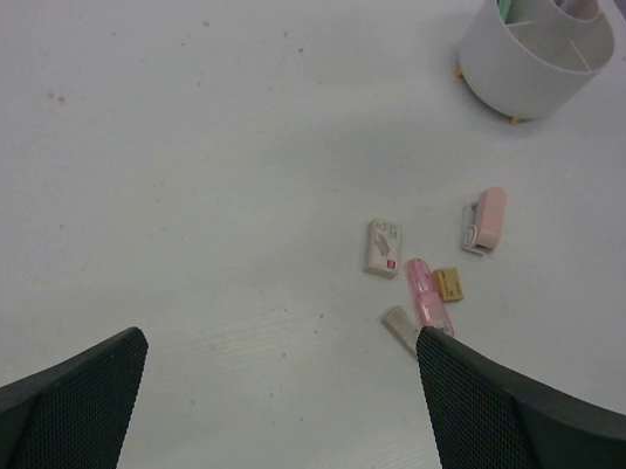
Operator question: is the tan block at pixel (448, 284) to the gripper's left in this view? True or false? false
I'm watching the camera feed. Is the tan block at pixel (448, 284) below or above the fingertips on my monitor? above
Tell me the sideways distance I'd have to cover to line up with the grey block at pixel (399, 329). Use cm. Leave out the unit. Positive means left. -10.0
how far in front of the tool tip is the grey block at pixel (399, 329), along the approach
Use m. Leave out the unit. 0.169
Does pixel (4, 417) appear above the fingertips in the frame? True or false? false
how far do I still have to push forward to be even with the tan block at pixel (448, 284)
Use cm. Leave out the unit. 21.4
